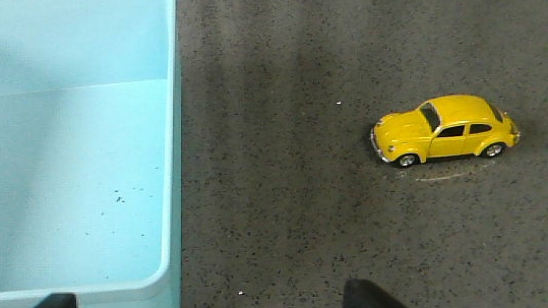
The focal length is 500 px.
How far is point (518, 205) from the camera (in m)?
0.372
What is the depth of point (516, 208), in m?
0.370
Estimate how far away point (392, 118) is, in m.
0.414
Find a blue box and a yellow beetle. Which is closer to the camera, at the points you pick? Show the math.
Blue box: pixel (38, 101), depth ~ 51.7 cm
Yellow beetle: pixel (453, 124), depth ~ 38.5 cm
Depths: 38.5 < 51.7
Answer: yellow beetle
